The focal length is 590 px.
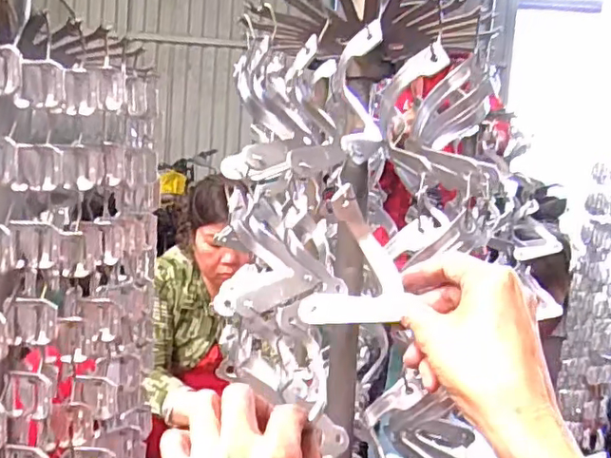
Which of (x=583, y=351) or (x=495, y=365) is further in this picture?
(x=583, y=351)

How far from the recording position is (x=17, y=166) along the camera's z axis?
1.238 feet

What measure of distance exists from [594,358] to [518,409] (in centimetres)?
81.9

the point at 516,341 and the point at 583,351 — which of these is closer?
the point at 516,341

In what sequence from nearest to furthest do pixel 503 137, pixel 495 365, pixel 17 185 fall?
pixel 495 365 < pixel 17 185 < pixel 503 137

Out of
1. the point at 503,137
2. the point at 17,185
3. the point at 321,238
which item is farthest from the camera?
the point at 503,137

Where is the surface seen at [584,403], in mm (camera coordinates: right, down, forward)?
(472, 295, 985)

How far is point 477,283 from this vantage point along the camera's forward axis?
0.32 m

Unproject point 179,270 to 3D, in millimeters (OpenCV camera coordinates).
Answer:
(-311, 102, 1449)

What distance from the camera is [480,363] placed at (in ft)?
0.96

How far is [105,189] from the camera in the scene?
41.5 centimetres

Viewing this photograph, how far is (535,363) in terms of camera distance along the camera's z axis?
0.29 m

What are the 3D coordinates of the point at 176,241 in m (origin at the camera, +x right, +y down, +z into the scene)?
(-0.316, 0.031, 1.439)

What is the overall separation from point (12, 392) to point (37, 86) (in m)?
0.20

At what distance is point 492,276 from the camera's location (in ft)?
1.03

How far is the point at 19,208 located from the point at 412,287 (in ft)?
0.85

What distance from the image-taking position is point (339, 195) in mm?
396

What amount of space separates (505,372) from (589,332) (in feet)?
2.69

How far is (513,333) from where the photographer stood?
0.959 ft

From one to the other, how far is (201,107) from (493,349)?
2.860 ft

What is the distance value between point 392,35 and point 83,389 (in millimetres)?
364

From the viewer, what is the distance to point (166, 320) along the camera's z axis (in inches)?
54.10

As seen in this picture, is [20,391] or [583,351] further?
[583,351]
